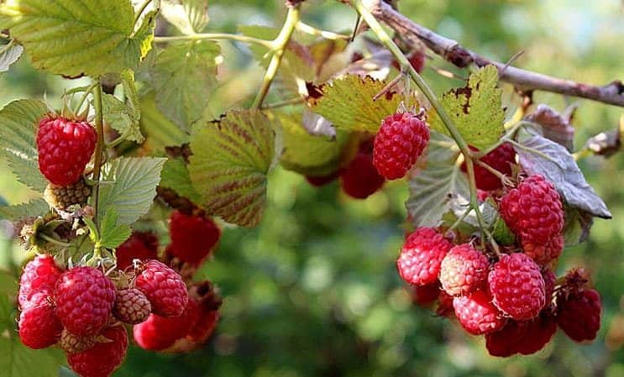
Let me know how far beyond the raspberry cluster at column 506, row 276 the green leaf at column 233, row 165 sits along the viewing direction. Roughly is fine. 8 centimeters
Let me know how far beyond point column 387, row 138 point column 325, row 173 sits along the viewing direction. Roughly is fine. 14 centimeters
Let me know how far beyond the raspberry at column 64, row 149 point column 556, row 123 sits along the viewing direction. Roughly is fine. 9 centimeters
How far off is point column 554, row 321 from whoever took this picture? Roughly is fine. 47 centimeters
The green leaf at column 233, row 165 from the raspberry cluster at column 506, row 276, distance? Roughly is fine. 12 centimeters
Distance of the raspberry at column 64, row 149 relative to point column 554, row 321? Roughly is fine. 18 centimeters
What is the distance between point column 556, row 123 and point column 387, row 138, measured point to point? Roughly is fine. 10 centimeters
